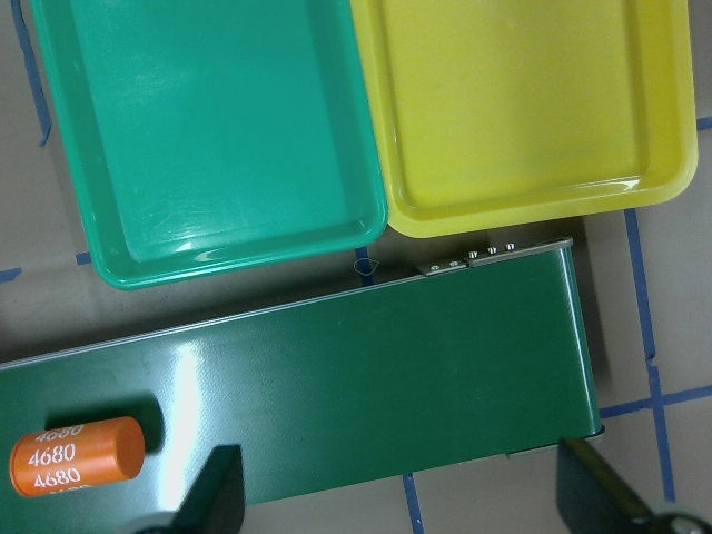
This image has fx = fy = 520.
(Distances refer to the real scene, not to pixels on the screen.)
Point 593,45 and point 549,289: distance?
21.4 centimetres

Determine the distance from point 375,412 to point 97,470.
20.8 centimetres

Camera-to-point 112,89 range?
43.6 centimetres

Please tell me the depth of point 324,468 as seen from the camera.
40.4 centimetres

